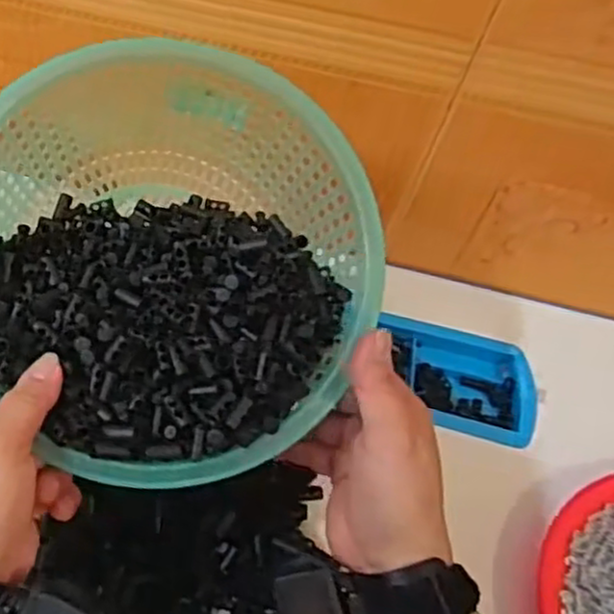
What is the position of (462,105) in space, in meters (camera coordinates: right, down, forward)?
(0.101, -0.140, 0.519)

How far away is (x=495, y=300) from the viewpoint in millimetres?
623

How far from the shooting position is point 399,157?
553 mm

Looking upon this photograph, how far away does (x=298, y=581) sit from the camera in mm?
359

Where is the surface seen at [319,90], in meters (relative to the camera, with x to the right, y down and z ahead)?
(0.006, -0.155, 0.515)

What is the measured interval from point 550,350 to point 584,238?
8.9 cm

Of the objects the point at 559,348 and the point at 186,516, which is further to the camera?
the point at 559,348

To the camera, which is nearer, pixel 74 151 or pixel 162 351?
pixel 162 351

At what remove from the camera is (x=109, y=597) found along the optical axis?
0.397 metres

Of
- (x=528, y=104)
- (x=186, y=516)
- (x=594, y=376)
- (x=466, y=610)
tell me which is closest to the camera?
(x=466, y=610)

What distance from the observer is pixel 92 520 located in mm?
412

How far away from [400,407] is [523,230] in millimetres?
293

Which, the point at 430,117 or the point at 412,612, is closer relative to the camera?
the point at 412,612

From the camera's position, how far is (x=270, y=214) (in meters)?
0.468

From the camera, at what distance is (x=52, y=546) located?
40.0 centimetres

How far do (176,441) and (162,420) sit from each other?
1.3cm

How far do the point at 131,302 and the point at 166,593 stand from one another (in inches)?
6.61

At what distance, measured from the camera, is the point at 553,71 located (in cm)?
50.6

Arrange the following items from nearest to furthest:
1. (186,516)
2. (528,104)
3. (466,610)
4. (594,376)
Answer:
(466,610)
(186,516)
(528,104)
(594,376)

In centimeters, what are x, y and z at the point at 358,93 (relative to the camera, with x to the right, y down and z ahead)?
(3.2, -15.1, 51.7)

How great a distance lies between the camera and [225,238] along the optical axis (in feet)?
1.415

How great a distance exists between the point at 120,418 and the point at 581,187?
0.390 metres

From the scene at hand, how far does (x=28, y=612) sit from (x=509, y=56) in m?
0.430
